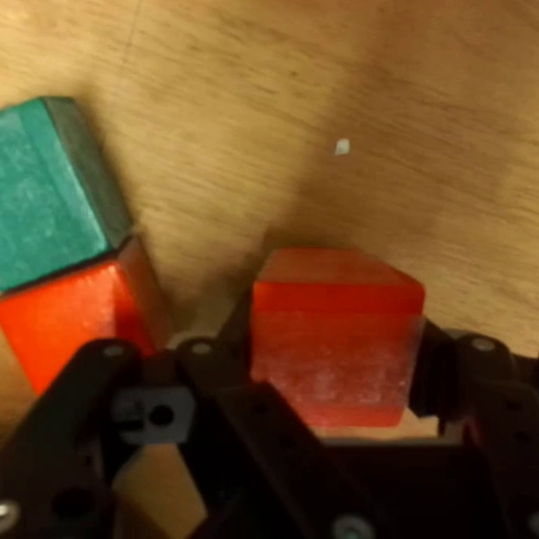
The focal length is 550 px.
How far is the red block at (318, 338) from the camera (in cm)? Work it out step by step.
Real size: about 4.0 cm
Edges: (250, 335), (419, 343)
Size in the image = sqrt((419 - 250)^2 + (343 - 335)^2) = 169 px
Depth = focal length * real size / size in the image = 550 * 4.0 / 169 = 13.0 cm
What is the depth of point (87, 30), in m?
0.147
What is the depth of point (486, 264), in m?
0.164
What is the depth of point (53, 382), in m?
0.109
